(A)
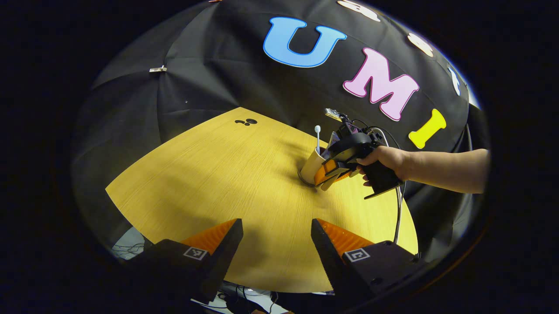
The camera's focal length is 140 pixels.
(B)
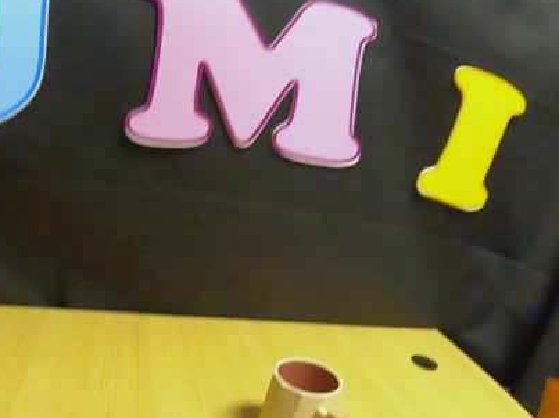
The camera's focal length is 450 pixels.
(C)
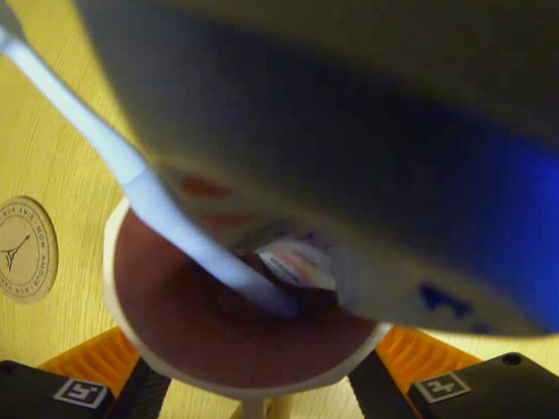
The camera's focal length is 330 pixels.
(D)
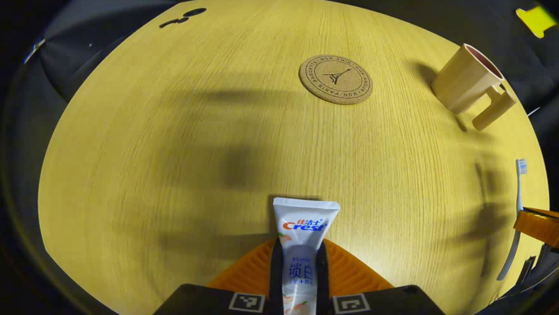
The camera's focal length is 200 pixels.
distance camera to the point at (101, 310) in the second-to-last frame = 18.0 centimetres.
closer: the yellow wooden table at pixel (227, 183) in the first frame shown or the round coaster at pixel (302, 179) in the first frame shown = The yellow wooden table.
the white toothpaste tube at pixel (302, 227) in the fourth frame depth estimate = 13.3 centimetres.
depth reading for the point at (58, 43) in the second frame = 50.6 centimetres.
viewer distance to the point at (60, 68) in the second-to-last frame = 21.4 centimetres.
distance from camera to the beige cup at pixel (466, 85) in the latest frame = 15.9 centimetres.
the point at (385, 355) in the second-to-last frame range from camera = 9.5 centimetres.
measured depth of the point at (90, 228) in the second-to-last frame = 18.8 centimetres.
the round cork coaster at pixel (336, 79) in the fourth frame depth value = 21.3 centimetres.
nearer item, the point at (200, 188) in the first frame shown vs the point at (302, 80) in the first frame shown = The point at (200, 188) in the first frame shown.
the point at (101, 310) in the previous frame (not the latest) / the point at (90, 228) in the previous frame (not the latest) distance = 6.1 centimetres.
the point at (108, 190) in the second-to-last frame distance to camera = 19.0 centimetres.
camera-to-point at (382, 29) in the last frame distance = 29.2 centimetres.
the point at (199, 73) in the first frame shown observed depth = 47.4 centimetres.
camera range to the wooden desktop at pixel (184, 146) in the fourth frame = 17.5 centimetres.
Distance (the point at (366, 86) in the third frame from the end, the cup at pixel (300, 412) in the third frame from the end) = 53.5 centimetres.
